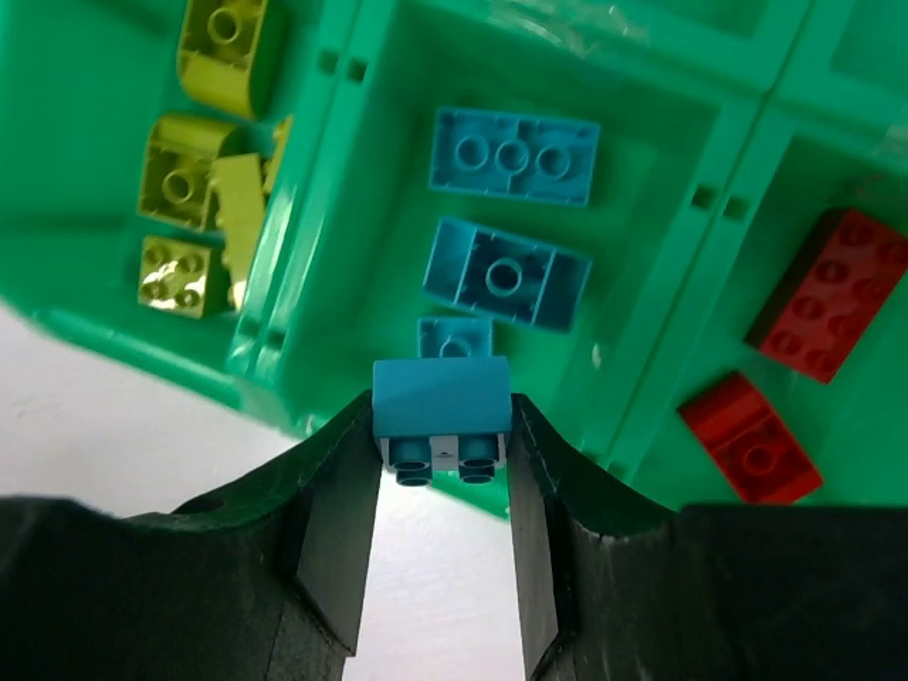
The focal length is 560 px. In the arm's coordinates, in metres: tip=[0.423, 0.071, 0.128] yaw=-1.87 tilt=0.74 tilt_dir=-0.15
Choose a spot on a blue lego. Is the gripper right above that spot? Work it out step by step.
Blue lego: pixel (441, 405)
Where the gripper would land: (445, 406)
Error right in the picture ~ 0.002 m
Error up in the picture ~ 0.005 m
Picture right, in the arm's axes = (cos(yaw), sin(yaw)) = (cos(-1.87), sin(-1.87)) = (-0.295, -0.956)
Picture up, in the arm's axes = (-sin(yaw), cos(yaw)) = (0.956, -0.295)
Move = error right * picture right + error up * picture up = 0.002 * (-0.295, -0.956) + 0.005 * (0.956, -0.295) = (0.004, -0.003) m
Goal = tip + move = (0.423, 0.071) + (0.004, -0.003) = (0.427, 0.068) m
Distance to move = sqrt(0.004**2 + (-0.003)**2) = 0.005 m
Lined up (within 0.02 m)? 0.005 < 0.02, so yes
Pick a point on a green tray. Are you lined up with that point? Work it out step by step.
Green tray: pixel (329, 213)
Where the gripper would land: (445, 406)
Error right in the picture ~ -0.043 m
Error up in the picture ~ 0.054 m
Picture right, in the arm's axes = (cos(yaw), sin(yaw)) = (cos(-1.87), sin(-1.87)) = (-0.295, -0.956)
Picture up, in the arm's axes = (-sin(yaw), cos(yaw)) = (0.956, -0.295)
Move = error right * picture right + error up * picture up = -0.043 * (-0.295, -0.956) + 0.054 * (0.956, -0.295) = (0.064, 0.025) m
Goal = tip + move = (0.423, 0.071) + (0.064, 0.025) = (0.487, 0.096) m
Distance to move = sqrt(0.064**2 + 0.025**2) = 0.069 m
Lined up (within 0.02 m)? 0.069 >= 0.02, so no
